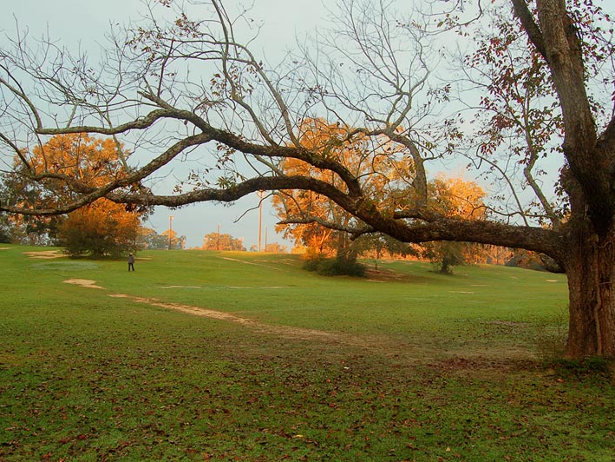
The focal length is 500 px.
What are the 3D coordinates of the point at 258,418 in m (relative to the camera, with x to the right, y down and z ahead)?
(-0.63, 2.45, 6.60)

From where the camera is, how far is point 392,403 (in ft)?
23.8

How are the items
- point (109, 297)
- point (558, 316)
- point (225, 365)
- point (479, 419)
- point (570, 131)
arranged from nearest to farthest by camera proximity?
point (479, 419)
point (570, 131)
point (225, 365)
point (558, 316)
point (109, 297)

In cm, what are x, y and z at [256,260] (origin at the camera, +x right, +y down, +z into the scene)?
(-605, 345, 5980)

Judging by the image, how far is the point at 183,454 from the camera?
17.8 ft

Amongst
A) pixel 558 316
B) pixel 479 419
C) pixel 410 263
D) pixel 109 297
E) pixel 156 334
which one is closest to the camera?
pixel 479 419

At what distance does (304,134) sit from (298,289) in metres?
24.1

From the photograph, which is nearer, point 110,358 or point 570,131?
point 570,131

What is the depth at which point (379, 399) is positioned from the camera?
743 cm

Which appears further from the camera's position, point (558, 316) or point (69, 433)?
point (558, 316)

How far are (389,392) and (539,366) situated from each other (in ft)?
11.6

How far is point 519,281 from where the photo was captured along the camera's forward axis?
60.9 m

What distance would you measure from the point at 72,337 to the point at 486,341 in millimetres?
10512

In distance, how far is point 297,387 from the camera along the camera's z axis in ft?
26.6

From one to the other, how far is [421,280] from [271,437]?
48.5 meters

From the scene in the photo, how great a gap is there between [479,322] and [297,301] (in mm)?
9475

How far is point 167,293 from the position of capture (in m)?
27.6

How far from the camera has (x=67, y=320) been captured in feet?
50.6

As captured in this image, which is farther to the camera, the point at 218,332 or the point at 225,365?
the point at 218,332

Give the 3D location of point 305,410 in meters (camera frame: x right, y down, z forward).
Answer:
(-0.02, 2.48, 6.95)

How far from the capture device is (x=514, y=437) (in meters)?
5.99

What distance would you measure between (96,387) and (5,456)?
2522 millimetres

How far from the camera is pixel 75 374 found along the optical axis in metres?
8.61
